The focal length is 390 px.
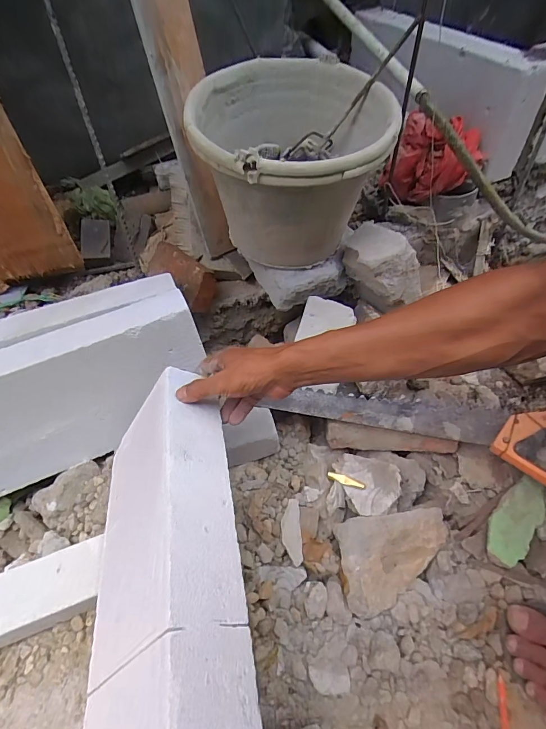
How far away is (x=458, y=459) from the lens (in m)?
0.617

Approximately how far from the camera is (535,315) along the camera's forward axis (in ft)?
1.120

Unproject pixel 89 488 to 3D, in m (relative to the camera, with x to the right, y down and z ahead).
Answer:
(-0.284, 0.191, 0.600)

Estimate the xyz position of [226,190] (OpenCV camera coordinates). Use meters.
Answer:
(-0.068, -0.253, 0.566)

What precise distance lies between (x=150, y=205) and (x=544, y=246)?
3.232 ft

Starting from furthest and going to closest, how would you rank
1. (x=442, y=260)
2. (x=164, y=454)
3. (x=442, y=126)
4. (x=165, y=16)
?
(x=442, y=260) → (x=442, y=126) → (x=165, y=16) → (x=164, y=454)

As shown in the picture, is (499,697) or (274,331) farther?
(274,331)

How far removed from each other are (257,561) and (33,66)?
0.983 meters

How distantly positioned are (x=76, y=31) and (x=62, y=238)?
1.314 ft

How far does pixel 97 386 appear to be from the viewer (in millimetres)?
563

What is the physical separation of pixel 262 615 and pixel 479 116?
3.018 feet

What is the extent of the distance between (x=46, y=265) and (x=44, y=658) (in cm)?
63.3

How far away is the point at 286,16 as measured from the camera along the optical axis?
85.9cm

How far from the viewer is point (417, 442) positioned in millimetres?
613

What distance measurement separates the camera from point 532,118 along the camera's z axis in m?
0.726

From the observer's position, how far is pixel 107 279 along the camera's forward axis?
81.0 cm

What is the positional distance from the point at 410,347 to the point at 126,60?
84.0 cm

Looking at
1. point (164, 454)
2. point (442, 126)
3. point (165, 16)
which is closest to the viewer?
point (164, 454)

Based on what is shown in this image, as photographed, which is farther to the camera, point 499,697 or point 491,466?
point 491,466

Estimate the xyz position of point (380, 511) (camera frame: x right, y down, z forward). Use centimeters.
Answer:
(15.5, 21.3, 56.4)

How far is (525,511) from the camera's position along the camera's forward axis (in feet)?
1.835

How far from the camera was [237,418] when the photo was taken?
0.511 meters
